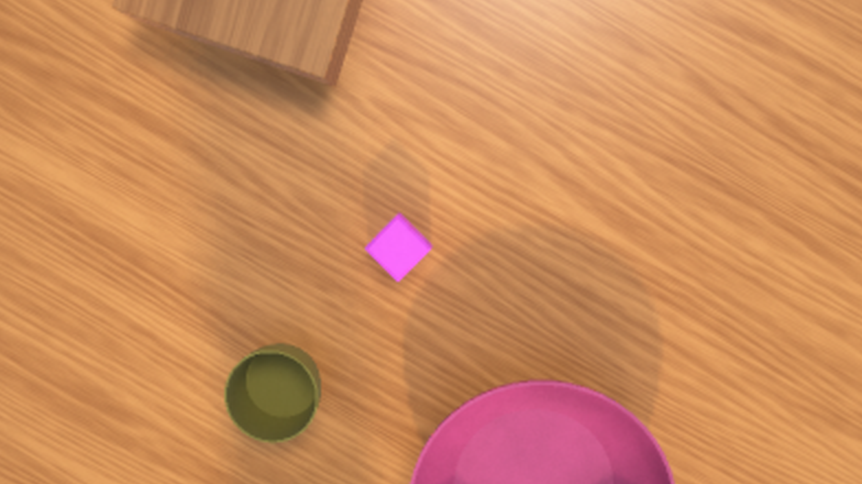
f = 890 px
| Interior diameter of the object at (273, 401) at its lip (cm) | 4 |
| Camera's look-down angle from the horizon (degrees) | 85 |
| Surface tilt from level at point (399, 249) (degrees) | 0 |
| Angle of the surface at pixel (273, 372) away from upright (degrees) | 90 |
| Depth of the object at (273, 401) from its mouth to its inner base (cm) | 3 |
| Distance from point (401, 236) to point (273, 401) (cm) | 11 |
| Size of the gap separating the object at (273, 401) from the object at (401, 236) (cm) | 6 |
